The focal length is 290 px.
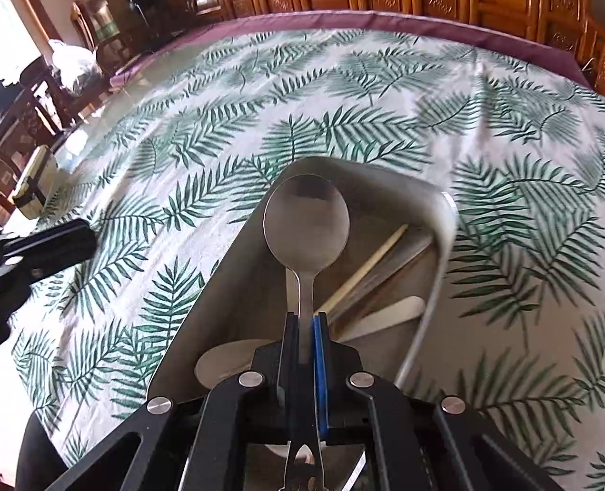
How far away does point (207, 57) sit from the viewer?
540 mm

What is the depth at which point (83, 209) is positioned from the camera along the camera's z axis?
34.4 centimetres

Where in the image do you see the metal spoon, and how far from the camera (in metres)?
(306, 234), 0.143 metres

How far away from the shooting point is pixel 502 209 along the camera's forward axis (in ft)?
0.689

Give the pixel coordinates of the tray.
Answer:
(231,281)

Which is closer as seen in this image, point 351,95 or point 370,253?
point 370,253

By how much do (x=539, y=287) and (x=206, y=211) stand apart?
302mm

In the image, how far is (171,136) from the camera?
0.374 m

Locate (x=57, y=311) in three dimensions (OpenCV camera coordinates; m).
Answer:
(-0.296, 0.078, 0.256)

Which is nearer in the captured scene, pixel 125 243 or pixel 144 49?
pixel 125 243

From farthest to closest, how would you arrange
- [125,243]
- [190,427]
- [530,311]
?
[125,243]
[530,311]
[190,427]

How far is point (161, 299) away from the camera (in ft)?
0.769

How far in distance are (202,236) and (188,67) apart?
50.4cm

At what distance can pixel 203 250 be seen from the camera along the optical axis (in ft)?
0.826

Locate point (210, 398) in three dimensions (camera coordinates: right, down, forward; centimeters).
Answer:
(-2.5, 4.1, 6.9)

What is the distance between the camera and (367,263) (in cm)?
19.5

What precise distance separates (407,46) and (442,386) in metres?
0.500

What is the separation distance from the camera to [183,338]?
15.8 cm
